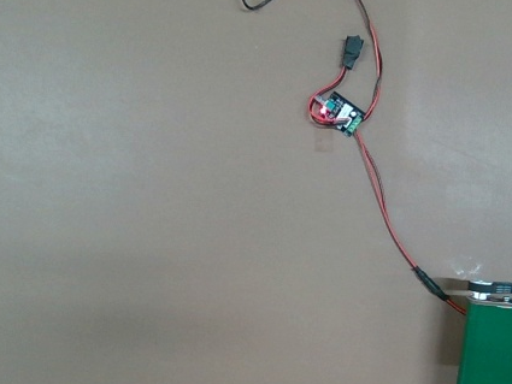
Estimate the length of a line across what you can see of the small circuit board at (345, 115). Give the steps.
Actual size ~ 4.9 cm
Edge pixels: (326, 101), (357, 125)
Size in the image = sqrt((357 - 326)**2 + (125 - 101)**2) = 39 px
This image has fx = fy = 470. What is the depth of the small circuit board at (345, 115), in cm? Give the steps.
Depth = focal length * actual size / size in the image = 470 * 4.9 / 39 = 59.1 cm
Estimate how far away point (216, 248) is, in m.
0.60
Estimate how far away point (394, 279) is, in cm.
61.2
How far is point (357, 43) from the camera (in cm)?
56.6
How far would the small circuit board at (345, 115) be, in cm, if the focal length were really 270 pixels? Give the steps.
Depth = focal length * actual size / size in the image = 270 * 4.9 / 39 = 33.9 cm
